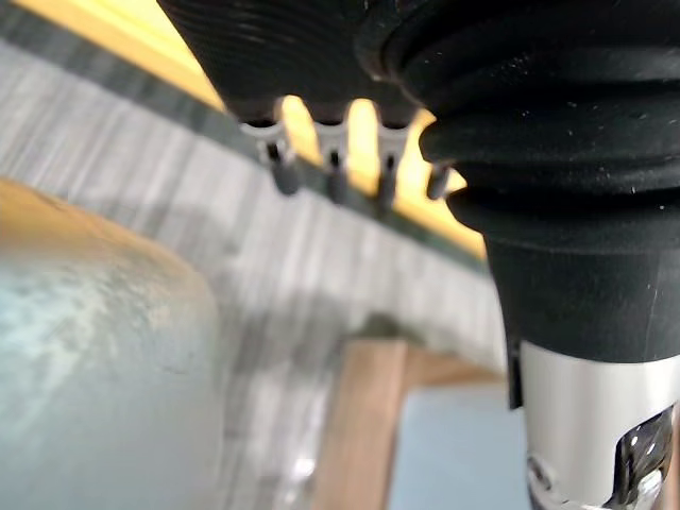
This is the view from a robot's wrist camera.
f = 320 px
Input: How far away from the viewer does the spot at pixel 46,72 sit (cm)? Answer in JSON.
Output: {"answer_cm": 44.5}
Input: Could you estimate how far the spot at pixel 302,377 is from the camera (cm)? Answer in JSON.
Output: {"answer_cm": 56.4}
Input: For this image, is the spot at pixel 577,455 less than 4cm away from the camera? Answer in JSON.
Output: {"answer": false}
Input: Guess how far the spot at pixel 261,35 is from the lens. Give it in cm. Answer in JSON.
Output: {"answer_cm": 6.9}
